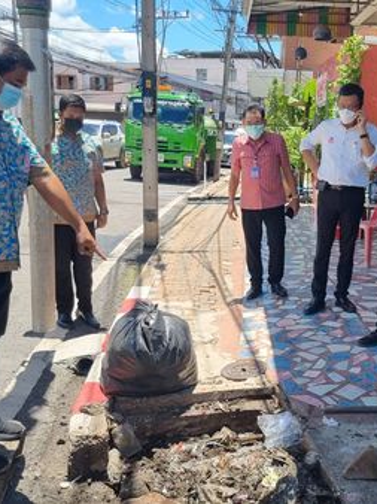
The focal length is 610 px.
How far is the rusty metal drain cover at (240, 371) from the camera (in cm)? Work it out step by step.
Opposite edges: (220, 374), (263, 365)
True size ≈ 27.7 cm
Size in pixels = √((263 − 220)² + (374 − 365)²) = 44 px
Distance from the camera = focal length × true size ÷ size in pixels = 610 × 27.7 ÷ 44 = 384.0 cm
